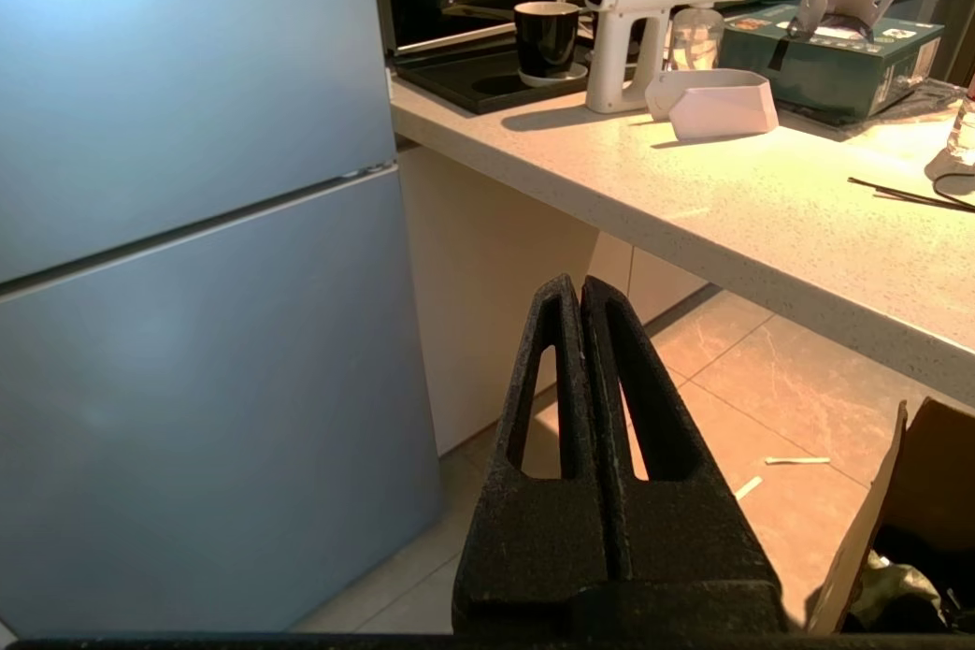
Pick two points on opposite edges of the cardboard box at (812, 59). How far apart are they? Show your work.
Physical size ~ 28.5 cm
Edges: (720, 47), (927, 75)
Size in pixels = sqrt((927 - 720)**2 + (75 - 47)**2) = 209 px
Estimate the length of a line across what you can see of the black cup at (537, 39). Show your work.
Physical size ~ 8.3 cm
Edges: (516, 39), (575, 39)
Size in pixels = 575 - 516 = 59 px
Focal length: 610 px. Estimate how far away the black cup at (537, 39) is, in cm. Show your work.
Depth = focal length * physical size / size in pixels = 610 * 8.3 / 59 = 85.8 cm
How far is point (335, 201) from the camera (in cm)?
77.2
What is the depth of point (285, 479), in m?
0.917
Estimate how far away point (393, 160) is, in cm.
80.4
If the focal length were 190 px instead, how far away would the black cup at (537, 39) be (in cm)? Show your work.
Depth = focal length * physical size / size in pixels = 190 * 8.3 / 59 = 26.7 cm
